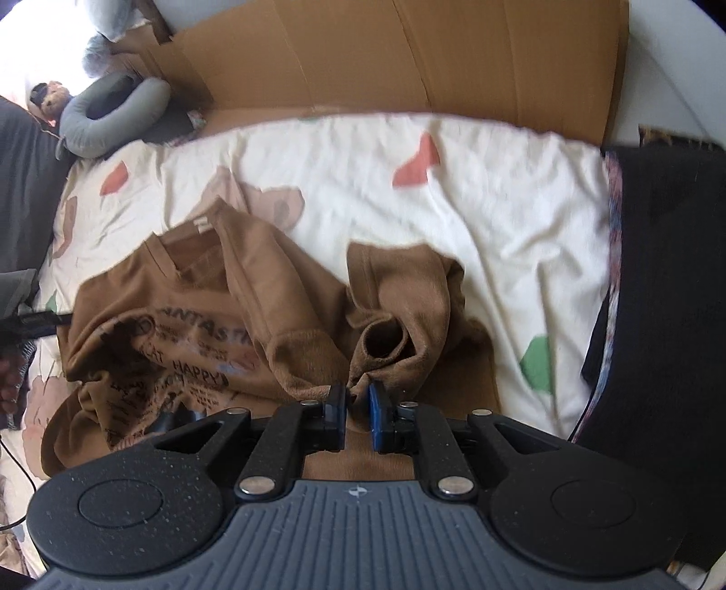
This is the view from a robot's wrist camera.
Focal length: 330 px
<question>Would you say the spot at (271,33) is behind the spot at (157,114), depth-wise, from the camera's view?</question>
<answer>No</answer>
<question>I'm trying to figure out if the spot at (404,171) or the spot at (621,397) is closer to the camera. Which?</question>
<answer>The spot at (621,397)</answer>
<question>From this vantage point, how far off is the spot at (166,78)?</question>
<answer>~53.2 cm</answer>
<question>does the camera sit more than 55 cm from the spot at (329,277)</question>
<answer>No</answer>
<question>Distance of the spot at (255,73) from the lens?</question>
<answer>~46.1 cm</answer>
